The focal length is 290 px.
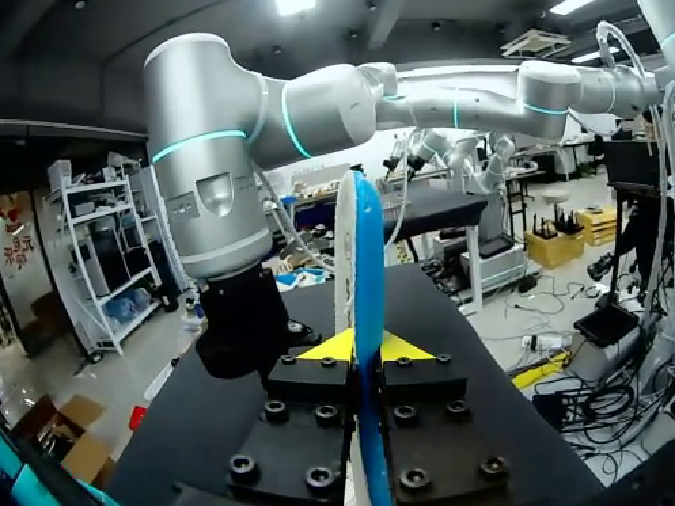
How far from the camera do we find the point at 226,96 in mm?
218

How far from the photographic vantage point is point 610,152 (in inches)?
34.72

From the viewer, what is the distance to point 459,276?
2.03 m

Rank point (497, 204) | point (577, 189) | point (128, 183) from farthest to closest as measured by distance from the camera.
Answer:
point (577, 189), point (128, 183), point (497, 204)

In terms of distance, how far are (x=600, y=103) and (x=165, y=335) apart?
349.2 cm

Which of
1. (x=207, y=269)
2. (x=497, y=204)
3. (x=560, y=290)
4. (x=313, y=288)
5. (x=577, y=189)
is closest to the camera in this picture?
(x=207, y=269)

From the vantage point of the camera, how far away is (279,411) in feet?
0.23

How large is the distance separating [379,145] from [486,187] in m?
3.00

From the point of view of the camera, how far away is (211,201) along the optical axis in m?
0.22

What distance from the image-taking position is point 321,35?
139.50 inches

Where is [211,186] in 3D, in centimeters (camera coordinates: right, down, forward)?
(-10.8, -5.4, 22.2)

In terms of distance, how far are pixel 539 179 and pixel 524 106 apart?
5504 millimetres

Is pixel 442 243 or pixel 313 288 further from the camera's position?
pixel 442 243

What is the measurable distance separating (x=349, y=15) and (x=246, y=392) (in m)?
4.40

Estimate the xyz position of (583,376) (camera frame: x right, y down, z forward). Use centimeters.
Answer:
(95.6, 53.7, 75.5)

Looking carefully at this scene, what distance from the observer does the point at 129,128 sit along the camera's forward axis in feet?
11.57

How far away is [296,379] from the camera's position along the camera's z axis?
0.260 ft

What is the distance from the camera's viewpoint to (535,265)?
74.96 inches

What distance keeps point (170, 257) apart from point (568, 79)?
4.37 meters

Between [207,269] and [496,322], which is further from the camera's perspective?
[496,322]

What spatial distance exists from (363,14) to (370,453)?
14.810ft

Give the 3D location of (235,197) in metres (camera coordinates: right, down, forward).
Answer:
(-0.089, -0.046, 0.235)

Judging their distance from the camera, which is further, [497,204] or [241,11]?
[241,11]
